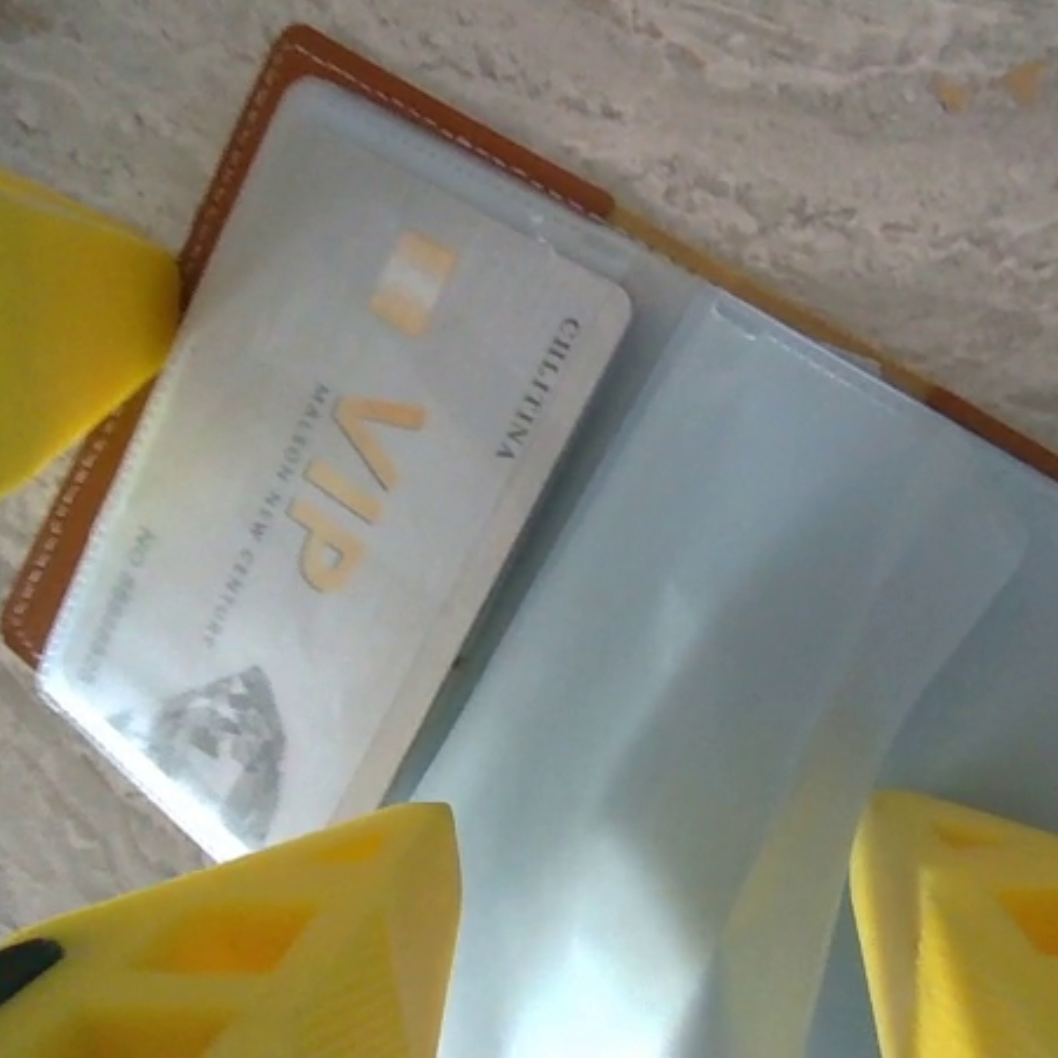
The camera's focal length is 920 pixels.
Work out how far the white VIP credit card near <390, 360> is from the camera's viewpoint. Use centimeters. 11.9 centimeters.
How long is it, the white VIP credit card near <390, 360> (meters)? 0.097 meters.
